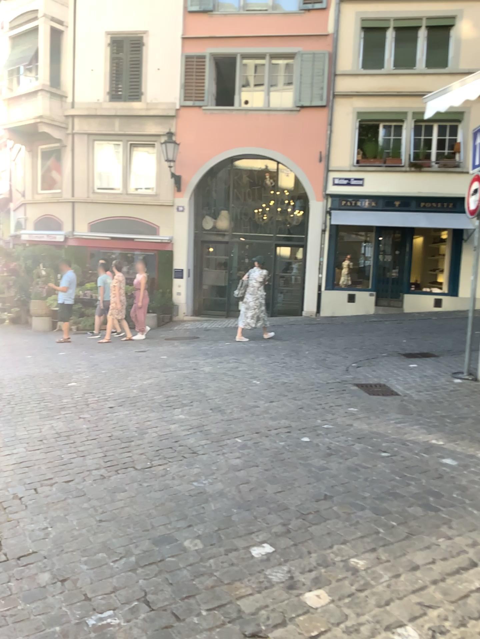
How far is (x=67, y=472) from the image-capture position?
3568 millimetres

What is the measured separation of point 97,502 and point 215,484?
712 mm

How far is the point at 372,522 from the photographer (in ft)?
9.07

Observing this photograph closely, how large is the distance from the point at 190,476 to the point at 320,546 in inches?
46.2

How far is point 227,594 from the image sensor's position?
214 centimetres

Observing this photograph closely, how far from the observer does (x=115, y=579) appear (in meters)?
2.27

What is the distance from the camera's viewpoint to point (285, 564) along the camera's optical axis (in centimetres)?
235

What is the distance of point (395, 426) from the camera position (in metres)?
4.53

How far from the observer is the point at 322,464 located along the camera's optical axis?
364 cm

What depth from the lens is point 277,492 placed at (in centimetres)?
317

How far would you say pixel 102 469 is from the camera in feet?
11.8

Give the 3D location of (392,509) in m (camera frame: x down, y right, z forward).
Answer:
(1.09, 0.85, 2.92)

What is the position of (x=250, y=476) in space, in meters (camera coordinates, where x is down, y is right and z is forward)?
(1.07, 0.07, 3.42)

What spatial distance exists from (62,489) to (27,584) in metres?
1.04

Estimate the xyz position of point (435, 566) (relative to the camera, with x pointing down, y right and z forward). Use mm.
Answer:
(1114, 858, 2309)
